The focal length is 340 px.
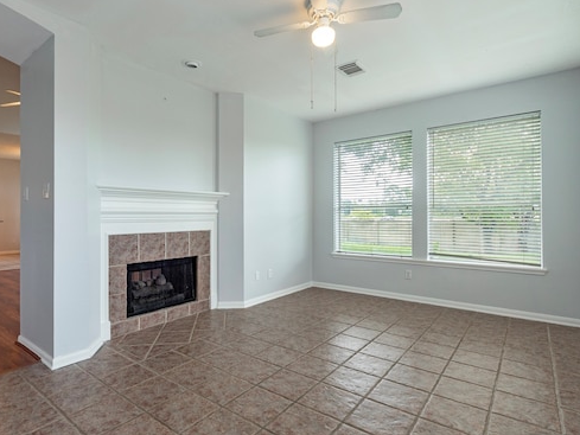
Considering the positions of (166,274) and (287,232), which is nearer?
(166,274)

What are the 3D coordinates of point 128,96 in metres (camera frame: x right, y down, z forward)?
(-1.63, -1.22, 3.26)

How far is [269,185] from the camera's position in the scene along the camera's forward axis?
15.5 feet

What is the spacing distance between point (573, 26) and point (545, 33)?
18 centimetres

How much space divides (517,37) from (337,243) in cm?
333

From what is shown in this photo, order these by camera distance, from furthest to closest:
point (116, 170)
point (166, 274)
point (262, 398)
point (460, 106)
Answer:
1. point (460, 106)
2. point (166, 274)
3. point (116, 170)
4. point (262, 398)

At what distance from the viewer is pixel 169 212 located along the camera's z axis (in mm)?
3635

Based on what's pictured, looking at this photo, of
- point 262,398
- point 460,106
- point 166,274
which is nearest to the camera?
point 262,398

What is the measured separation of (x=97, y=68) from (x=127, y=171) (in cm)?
96

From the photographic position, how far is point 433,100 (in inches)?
182

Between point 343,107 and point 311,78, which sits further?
point 343,107

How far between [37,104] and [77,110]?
0.38m

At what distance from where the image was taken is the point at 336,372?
8.43ft

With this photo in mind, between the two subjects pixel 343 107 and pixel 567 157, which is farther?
pixel 343 107

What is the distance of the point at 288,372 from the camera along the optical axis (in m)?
2.53

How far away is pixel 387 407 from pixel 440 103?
3.85 metres

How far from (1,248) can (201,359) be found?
31.2 ft

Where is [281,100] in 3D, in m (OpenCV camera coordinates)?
(-0.13, -1.57, 4.52)

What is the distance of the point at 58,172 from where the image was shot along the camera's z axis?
2450 millimetres

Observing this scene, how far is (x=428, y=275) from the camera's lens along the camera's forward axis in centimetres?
467

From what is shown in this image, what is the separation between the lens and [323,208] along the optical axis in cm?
558

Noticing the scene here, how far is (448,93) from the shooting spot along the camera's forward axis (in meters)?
4.46

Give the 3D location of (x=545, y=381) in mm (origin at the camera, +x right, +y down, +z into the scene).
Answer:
(1801, 1170, 2570)
